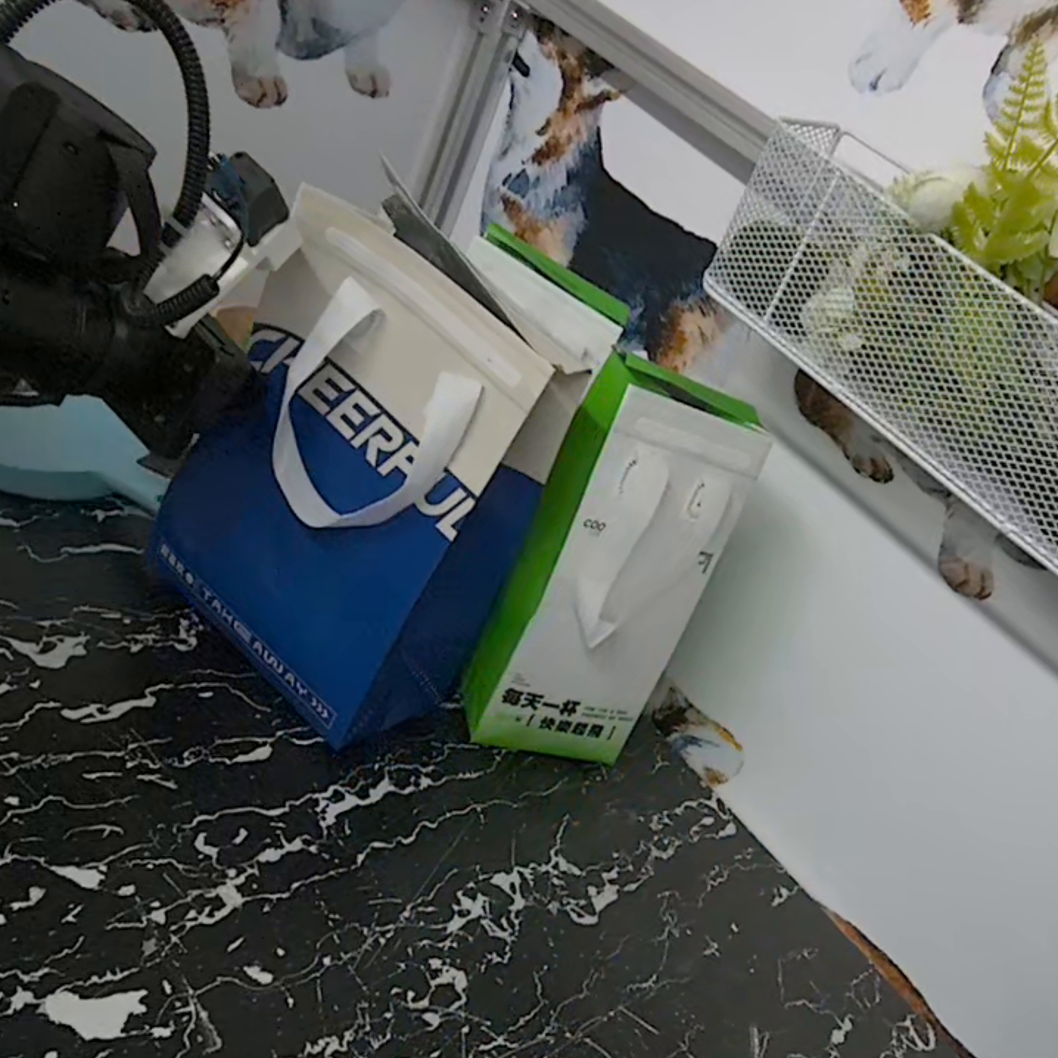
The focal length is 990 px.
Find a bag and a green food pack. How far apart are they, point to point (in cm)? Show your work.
Bag: pixel (349, 509), depth ≈ 59.8 cm
Green food pack: pixel (663, 447), depth ≈ 62.7 cm
Difference across the image ≈ 19.3 cm
Depth difference = 62.7 - 59.8 = 2.9 cm
Total distance = √(difference across the image² + depth difference²) = √(19.3² + 2.9²) = 19.5 cm
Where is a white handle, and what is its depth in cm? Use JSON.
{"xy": [457, 392], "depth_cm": 55.8}
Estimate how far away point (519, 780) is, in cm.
69.8
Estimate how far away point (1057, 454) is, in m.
0.544
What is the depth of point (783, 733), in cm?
80.8
